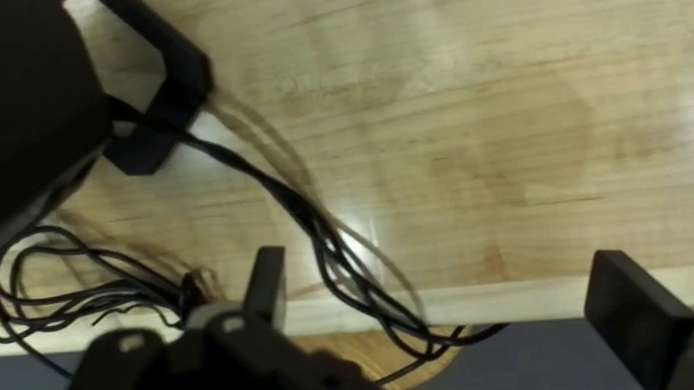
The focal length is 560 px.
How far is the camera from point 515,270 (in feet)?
0.72

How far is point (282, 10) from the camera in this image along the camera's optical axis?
201 millimetres

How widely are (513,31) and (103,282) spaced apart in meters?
0.21

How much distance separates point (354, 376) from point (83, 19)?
0.616 ft

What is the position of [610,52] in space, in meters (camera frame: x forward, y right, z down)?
(0.184, 0.086, -0.046)

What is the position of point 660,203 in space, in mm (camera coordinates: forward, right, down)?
(200, 112, 3)

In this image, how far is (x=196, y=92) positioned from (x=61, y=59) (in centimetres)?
5.5

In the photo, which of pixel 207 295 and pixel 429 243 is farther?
pixel 207 295

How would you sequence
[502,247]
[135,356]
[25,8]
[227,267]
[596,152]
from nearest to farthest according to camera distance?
[135,356] < [25,8] < [596,152] < [502,247] < [227,267]

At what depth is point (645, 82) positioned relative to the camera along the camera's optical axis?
18.5cm

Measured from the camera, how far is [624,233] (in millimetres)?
206

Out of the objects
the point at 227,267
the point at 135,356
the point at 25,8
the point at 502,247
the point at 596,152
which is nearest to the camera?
the point at 135,356

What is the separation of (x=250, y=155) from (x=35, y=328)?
0.15 metres

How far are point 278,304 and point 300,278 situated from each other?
11.6cm

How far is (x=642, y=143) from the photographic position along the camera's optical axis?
0.632ft

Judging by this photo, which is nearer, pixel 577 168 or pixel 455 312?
pixel 577 168

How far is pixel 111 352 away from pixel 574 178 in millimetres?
165

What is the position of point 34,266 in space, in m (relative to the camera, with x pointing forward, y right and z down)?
(0.268, -0.153, 0.035)

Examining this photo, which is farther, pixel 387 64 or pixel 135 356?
pixel 387 64

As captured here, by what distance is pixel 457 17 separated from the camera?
0.19 metres

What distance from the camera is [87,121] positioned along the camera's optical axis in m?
0.17

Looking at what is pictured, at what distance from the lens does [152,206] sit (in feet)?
0.79

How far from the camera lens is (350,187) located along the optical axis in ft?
0.72
